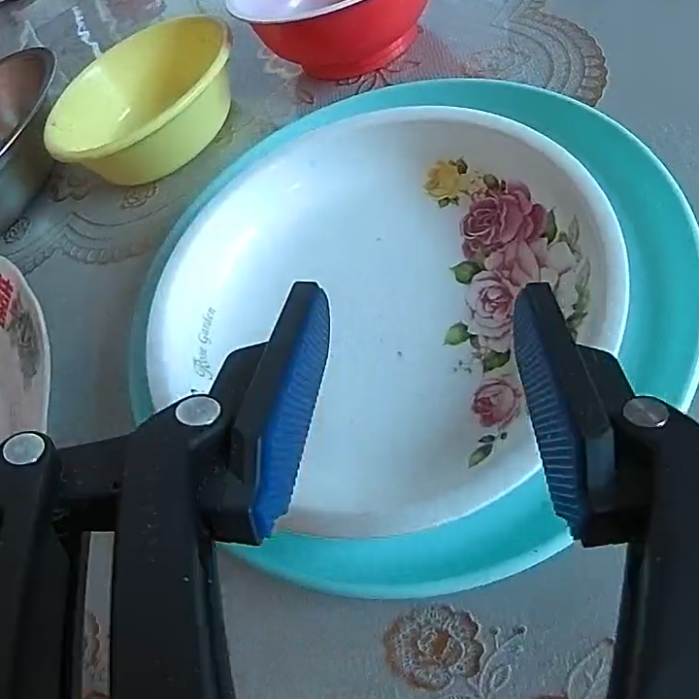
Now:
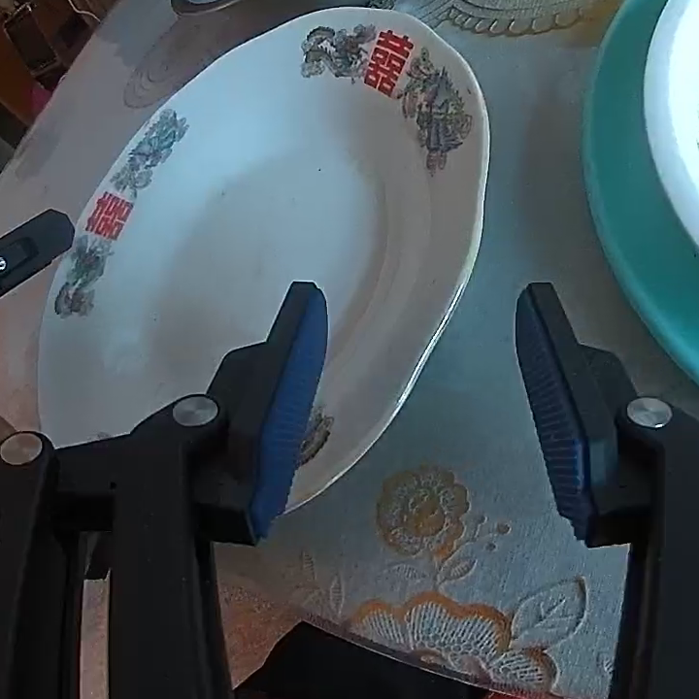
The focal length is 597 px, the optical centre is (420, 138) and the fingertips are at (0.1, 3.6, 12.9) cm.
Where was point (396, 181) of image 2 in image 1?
[15, 395]
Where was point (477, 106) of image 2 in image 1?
[43, 344]
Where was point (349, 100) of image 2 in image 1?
out of view
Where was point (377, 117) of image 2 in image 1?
[0, 343]
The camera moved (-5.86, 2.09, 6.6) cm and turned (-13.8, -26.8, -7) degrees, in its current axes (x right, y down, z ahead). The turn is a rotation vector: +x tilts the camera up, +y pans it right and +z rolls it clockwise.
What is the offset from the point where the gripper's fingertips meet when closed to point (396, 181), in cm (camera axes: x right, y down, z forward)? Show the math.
Match in image 1: (15, 395)
Lens distortion: too large to triangulate
Depth by eye ≈ 18.4 cm
Right of the camera = (x − centre x) × depth ÷ focal length = (396 − 420) × 18.4 ÷ 597 = -0.7 cm
Down from the camera = (y − centre y) × depth ÷ focal length = (181 − 138) × 18.4 ÷ 597 = 1.3 cm
Offset = (right, down, depth) − fingertips = (-0.7, 1.3, 18.4) − (0.1, 3.6, 12.9) = (-0.8, -2.3, 5.5) cm
Between the fingers? no
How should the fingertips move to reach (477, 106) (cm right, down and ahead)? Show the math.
Match in image 1: (43, 344)
Lens distortion: too large to triangulate
Depth by eye ≈ 15.6 cm
Right of the camera = (x − centre x) × depth ÷ focal length = (477 − 420) × 15.6 ÷ 597 = 1.5 cm
Down from the camera = (y − centre y) × depth ÷ focal length = (106 − 138) × 15.6 ÷ 597 = -0.8 cm
Offset = (right, down, depth) − fingertips = (1.5, -0.8, 15.6) − (0.1, 3.6, 12.9) = (1.4, -4.4, 2.7) cm
Between the fingers? no
